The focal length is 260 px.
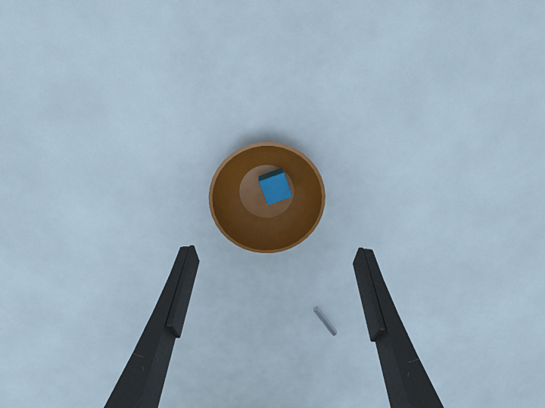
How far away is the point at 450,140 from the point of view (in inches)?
9.71

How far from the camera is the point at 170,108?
22.8cm

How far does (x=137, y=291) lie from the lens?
0.928ft

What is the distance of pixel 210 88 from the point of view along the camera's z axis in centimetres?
22.4

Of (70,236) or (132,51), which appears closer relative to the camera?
(132,51)

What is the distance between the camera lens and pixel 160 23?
208 mm

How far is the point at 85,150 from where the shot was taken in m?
0.236

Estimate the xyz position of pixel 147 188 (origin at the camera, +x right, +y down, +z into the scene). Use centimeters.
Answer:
(-11.8, -1.5, 24.9)

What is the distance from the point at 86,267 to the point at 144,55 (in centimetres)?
21.4

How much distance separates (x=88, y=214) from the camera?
254 millimetres

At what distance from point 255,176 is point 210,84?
87mm

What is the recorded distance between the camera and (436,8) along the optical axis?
213 mm

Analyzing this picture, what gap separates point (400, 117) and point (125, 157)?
252 mm

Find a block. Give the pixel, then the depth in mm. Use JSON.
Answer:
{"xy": [275, 186], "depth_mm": 224}

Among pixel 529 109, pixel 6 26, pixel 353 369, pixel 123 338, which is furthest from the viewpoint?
pixel 353 369

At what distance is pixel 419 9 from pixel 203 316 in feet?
1.171

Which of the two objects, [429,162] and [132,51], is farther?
[429,162]

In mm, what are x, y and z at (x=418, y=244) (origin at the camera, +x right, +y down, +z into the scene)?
(156, 43, 280)

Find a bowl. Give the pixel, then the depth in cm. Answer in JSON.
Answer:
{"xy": [249, 205], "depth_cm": 25.4}
